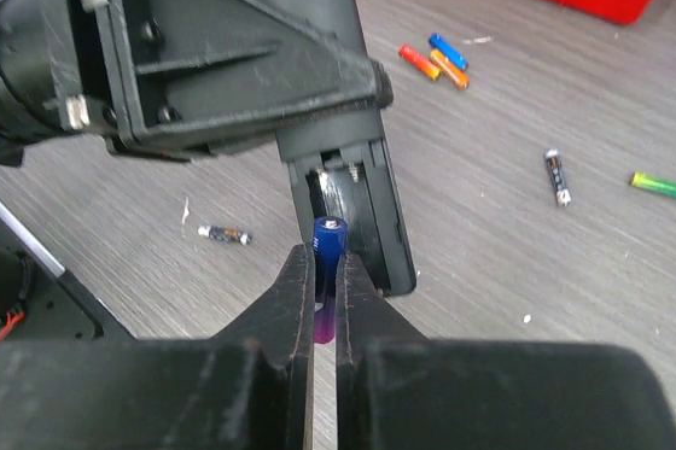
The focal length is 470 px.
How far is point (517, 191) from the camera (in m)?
0.36
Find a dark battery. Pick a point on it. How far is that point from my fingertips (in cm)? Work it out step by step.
Where the fingertips would meet: pixel (327, 263), depth ≈ 14.9 cm
Dark battery: pixel (553, 155), depth ≈ 35.4 cm
Forward = object depth - fingertip depth = 35.4 - 14.9 = 20.5 cm
Right of the fingertips ≈ 16.6 cm
Down from the fingertips ≈ -5.6 cm
Straight-line distance = √(forward² + right² + down²) = √(20.5² + 16.6² + (-5.6)²) = 27.0 cm
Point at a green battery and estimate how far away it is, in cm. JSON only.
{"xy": [641, 181], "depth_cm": 33.7}
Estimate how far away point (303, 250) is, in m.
0.14
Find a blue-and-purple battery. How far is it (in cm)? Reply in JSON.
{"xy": [330, 229], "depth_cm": 13.9}
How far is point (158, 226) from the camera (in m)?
0.40
